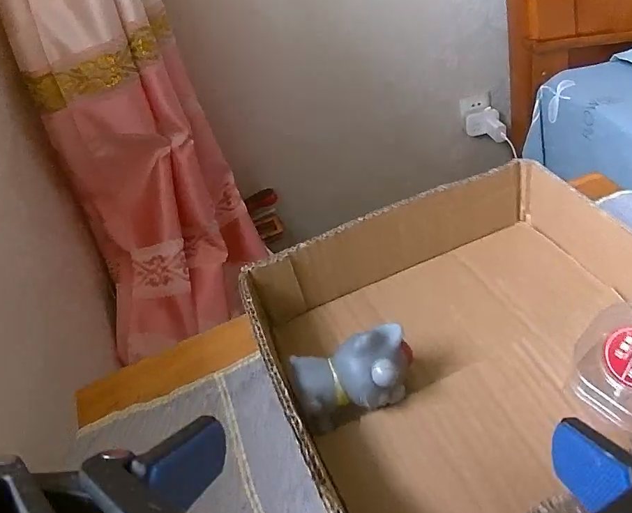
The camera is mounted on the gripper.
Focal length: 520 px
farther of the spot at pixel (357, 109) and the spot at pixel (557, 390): The spot at pixel (357, 109).
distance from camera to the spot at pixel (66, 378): 53.6 cm.
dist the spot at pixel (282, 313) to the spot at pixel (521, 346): 17.8 cm.
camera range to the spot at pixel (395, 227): 39.6 cm.
